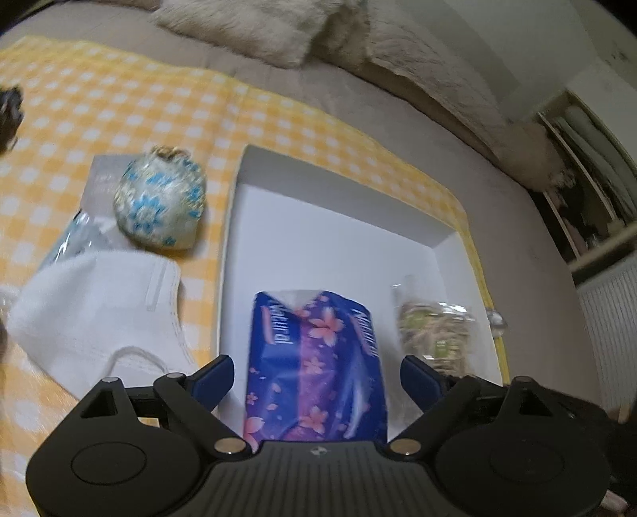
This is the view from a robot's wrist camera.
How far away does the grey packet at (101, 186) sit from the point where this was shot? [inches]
approx. 7.6 inches
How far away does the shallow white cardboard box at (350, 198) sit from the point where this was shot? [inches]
approx. 13.0 inches
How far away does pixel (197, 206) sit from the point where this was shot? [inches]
approx. 8.3 inches
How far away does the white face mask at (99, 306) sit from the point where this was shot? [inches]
approx. 6.2 inches
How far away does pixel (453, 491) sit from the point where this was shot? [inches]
approx. 1.6 inches
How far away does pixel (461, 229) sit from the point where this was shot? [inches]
approx. 20.8 inches
